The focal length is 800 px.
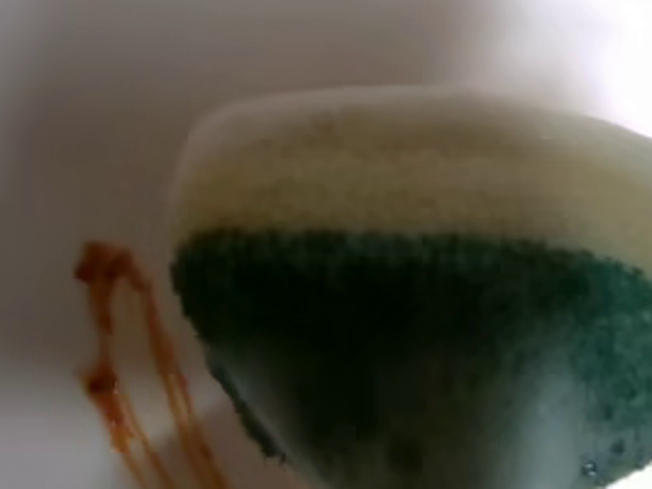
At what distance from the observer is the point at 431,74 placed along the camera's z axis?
10.1 centimetres

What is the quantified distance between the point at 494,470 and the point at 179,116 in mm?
59

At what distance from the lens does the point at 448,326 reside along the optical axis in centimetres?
6.6

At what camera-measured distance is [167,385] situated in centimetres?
10.9

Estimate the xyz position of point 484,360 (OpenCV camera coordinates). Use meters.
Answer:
(0.014, 0.010, 0.067)

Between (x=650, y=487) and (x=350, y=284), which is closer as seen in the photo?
(x=350, y=284)

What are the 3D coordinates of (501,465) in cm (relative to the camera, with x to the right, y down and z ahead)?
(1.5, 1.9, 6.8)

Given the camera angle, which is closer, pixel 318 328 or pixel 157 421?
pixel 318 328

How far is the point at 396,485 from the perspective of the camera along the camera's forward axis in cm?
6.8

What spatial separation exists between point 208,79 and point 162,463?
0.053 meters

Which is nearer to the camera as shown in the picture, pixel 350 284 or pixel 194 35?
pixel 350 284

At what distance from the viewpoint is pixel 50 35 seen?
0.098 metres

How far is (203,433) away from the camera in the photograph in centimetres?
11.0

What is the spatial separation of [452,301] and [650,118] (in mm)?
55

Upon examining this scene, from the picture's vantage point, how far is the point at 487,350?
0.067 metres

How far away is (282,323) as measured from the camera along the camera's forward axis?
7.2 cm

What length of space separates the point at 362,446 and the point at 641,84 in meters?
0.065
